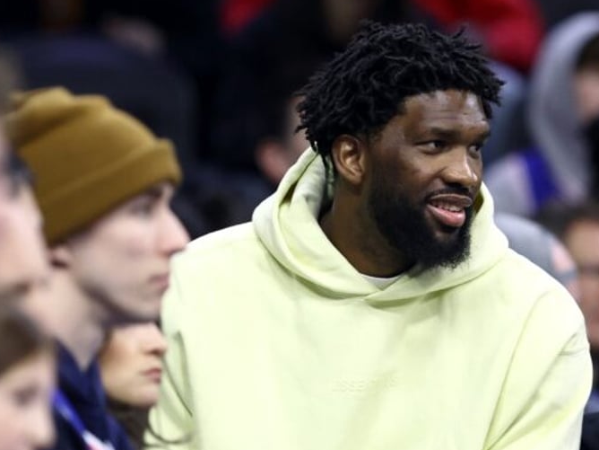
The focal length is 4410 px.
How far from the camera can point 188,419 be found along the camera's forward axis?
9758mm

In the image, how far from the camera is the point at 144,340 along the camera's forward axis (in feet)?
32.5

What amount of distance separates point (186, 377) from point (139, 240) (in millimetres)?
353

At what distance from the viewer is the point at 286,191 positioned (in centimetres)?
998

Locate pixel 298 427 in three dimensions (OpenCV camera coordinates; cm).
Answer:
(0, 44, 952)

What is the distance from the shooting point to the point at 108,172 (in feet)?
31.7

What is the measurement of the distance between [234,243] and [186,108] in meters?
5.72

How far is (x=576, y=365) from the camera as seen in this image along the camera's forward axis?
9580 millimetres

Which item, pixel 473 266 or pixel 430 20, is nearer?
pixel 473 266

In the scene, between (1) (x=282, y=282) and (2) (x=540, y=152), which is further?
(2) (x=540, y=152)

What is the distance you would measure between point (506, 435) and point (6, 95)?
9.29 feet

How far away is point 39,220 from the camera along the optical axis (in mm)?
9303

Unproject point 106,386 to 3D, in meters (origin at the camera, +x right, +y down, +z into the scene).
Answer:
(-0.45, 0.37, 10.17)

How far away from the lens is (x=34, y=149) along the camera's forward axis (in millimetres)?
9639

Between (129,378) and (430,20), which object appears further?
(430,20)

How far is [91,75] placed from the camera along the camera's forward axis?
15.1 m

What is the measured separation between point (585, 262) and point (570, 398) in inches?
174

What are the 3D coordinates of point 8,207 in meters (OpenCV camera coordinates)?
(-0.50, -0.03, 7.55)

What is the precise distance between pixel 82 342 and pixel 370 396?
64cm

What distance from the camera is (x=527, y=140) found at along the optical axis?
53.7ft

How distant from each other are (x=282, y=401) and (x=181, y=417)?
0.31 meters
